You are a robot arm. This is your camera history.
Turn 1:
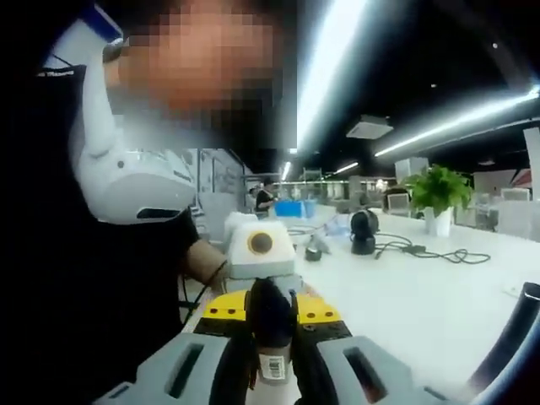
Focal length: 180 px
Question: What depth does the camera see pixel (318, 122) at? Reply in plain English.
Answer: Pixel (318, 122) has a depth from the camera of 3.62 m.

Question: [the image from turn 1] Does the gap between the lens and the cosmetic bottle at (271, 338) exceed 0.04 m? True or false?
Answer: true

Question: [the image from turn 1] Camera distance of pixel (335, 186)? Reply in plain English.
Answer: Relative to the camera, pixel (335, 186) sits at a depth of 5.47 m.

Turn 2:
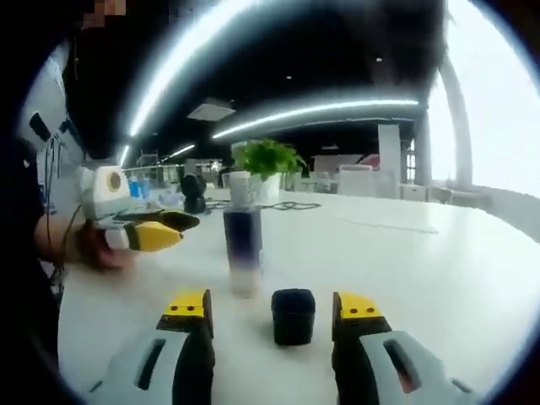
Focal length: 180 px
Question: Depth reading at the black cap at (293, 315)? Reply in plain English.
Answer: The camera's distance to the black cap at (293, 315) comes out to 0.10 m.

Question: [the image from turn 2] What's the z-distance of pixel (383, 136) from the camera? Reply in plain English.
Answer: The distance between the lens and pixel (383, 136) is 4.10 m.

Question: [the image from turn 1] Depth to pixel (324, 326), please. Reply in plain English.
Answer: The camera's distance to pixel (324, 326) comes out to 0.07 m.

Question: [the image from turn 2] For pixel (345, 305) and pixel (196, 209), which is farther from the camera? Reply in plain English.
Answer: Between pixel (196, 209) and pixel (345, 305), the one that lies farther from the camera is pixel (196, 209).

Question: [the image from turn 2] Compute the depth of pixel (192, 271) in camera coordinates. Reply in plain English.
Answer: Seen from the camera, pixel (192, 271) lies at a depth of 0.21 m.

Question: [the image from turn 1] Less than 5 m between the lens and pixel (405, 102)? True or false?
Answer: true

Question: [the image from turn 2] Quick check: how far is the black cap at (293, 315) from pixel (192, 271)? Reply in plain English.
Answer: Between the black cap at (293, 315) and pixel (192, 271), the distance is 0.17 m.

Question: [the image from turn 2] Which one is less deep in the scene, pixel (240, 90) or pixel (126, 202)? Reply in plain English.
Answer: Between pixel (240, 90) and pixel (126, 202), the one that comes first in depth is pixel (126, 202).

